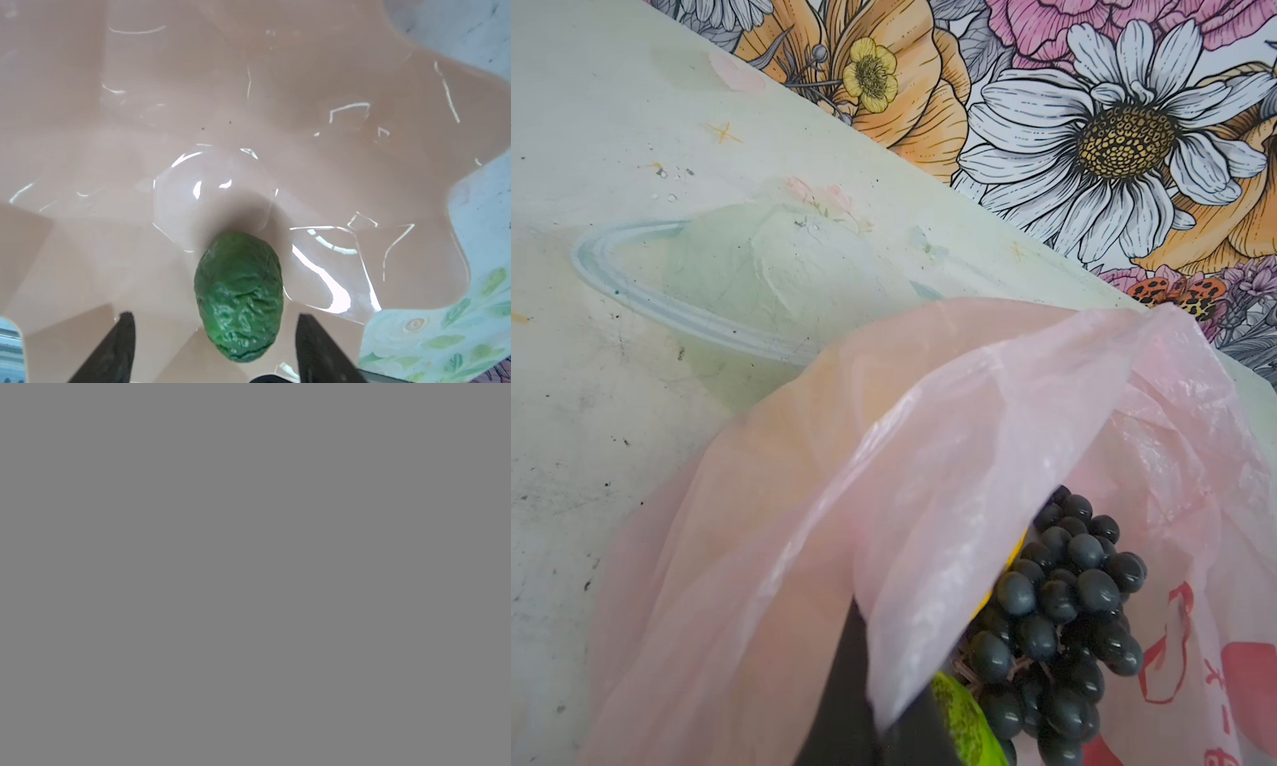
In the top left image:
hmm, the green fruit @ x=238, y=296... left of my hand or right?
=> right
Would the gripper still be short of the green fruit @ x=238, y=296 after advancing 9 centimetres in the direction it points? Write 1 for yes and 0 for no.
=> 0
